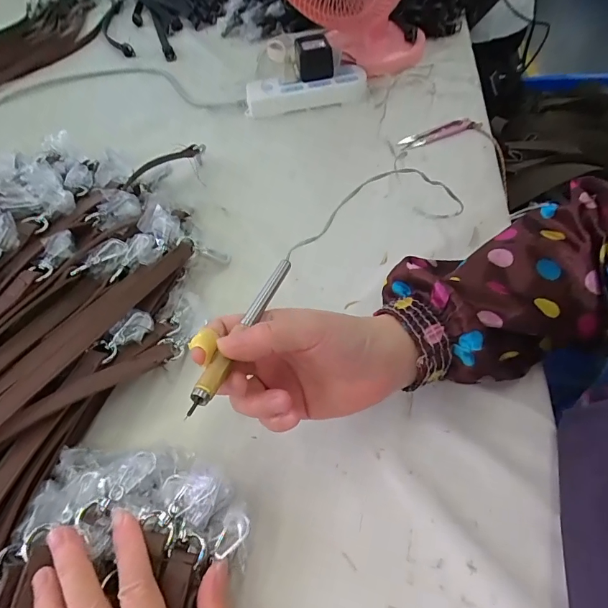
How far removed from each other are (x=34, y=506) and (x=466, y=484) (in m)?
0.279

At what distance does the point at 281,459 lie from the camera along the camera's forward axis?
0.973ft

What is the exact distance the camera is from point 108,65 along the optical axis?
32.99 inches

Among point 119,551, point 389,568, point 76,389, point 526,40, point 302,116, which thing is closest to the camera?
point 119,551

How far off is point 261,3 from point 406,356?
0.861 metres

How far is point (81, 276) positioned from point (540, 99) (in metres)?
0.970

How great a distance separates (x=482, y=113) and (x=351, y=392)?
0.457 metres

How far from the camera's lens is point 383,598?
0.238 metres

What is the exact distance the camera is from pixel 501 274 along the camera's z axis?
293 mm

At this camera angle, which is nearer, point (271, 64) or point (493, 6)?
point (271, 64)

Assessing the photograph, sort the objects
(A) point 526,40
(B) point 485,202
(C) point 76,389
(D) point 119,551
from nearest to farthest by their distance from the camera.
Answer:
(D) point 119,551, (C) point 76,389, (B) point 485,202, (A) point 526,40

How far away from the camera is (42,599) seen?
213 mm

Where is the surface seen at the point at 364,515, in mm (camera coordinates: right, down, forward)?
(40, 140, 267)

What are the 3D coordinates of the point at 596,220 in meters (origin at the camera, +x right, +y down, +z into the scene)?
(0.212, -0.060, 0.293)

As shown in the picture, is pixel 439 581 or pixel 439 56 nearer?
pixel 439 581

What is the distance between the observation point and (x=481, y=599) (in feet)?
0.759

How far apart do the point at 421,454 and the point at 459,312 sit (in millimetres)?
104

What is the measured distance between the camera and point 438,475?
274mm

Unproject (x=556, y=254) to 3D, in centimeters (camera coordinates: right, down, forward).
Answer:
(18.3, -3.6, 29.4)

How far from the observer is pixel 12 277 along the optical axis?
0.323 meters

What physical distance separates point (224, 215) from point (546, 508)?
0.401 metres

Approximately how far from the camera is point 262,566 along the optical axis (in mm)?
252

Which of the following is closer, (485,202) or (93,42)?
(485,202)
